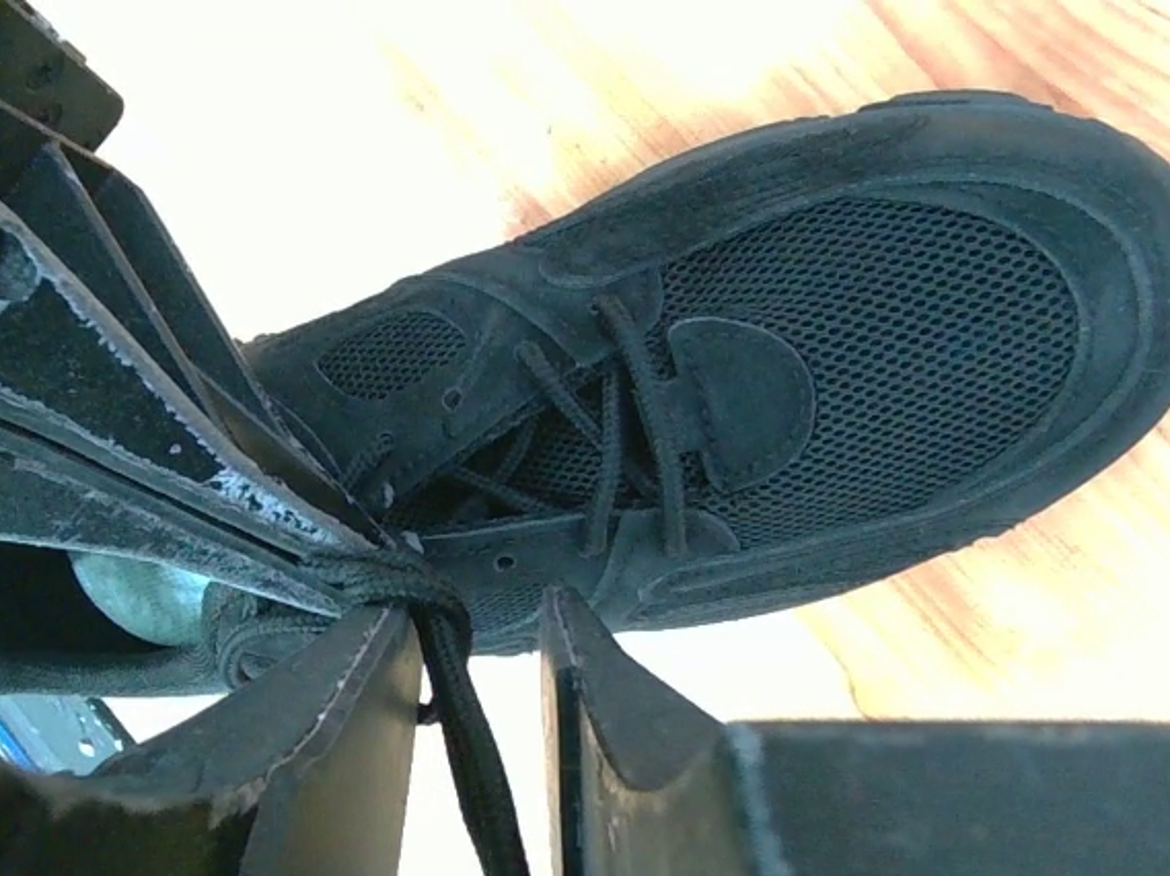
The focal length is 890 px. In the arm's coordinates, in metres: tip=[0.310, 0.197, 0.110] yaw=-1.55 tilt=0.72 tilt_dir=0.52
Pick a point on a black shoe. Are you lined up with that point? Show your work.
Black shoe: at (700, 406)
Spot straight below the gripper: (478, 595)
Error right in the image ≈ 0.032 m
Error up in the image ≈ 0.029 m
Image right, in the arm's axes = (cos(yaw), sin(yaw)) = (cos(-1.55), sin(-1.55)) = (0.021, -1.000)
Image up, in the arm's axes = (-sin(yaw), cos(yaw)) = (1.000, 0.021)
Move = error right × image right + error up × image up = 0.032 × (0.021, -1.000) + 0.029 × (1.000, 0.021) = (0.030, -0.031) m
Goal = tip + move = (0.310, 0.197) + (0.030, -0.031) = (0.340, 0.166) m
Length of the move = √(0.030² + (-0.031)²) = 0.043 m
Lined up (within 0.02 m)? 0.043 ≥ 0.02, so no
